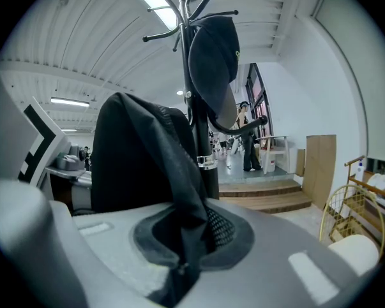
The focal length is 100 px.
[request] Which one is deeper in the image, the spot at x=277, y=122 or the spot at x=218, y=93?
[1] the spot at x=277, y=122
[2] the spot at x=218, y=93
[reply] 1
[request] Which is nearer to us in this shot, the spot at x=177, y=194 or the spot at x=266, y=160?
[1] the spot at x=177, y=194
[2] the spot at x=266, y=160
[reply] 1
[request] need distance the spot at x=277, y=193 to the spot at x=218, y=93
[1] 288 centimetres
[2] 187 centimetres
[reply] 2
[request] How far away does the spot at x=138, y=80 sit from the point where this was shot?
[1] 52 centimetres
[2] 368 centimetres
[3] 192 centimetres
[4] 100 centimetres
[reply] 3
